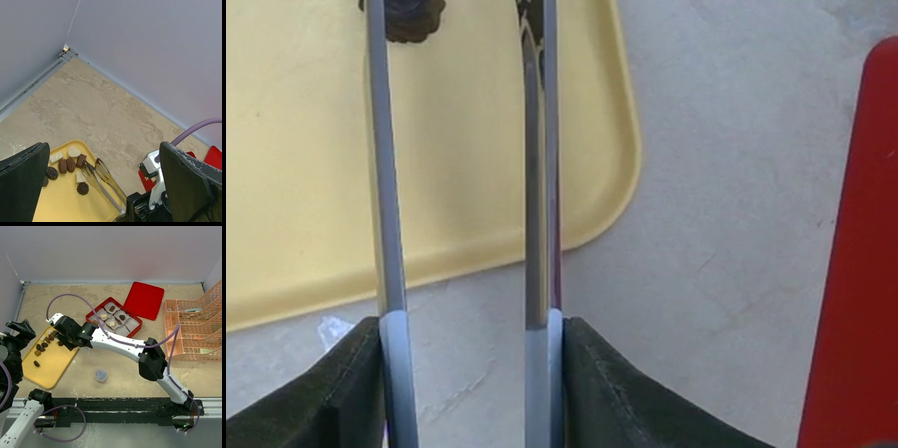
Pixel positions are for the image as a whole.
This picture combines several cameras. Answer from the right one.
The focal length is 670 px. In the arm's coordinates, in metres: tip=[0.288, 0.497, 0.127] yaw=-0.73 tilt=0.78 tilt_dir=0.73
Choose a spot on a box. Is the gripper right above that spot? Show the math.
Box: at (892, 235)
Going straight down, the gripper lands at: (447, 268)
Gap right in the picture: about 0.159 m
Gap up in the picture: about 0.013 m
Picture right, in the arm's axes = (cos(yaw), sin(yaw)) = (cos(-0.73), sin(-0.73)) = (0.745, -0.667)
Picture up, in the arm's axes = (-sin(yaw), cos(yaw)) = (0.667, 0.745)
Move = gap right * picture right + gap up * picture up = 0.159 * (0.745, -0.667) + 0.013 * (0.667, 0.745) = (0.127, -0.096) m
Goal = tip + move = (0.288, 0.497) + (0.127, -0.096) = (0.415, 0.401) m
Distance to move = sqrt(0.127^2 + (-0.096)^2) = 0.159 m
Lined up (within 0.02 m)? 0.159 >= 0.02, so no
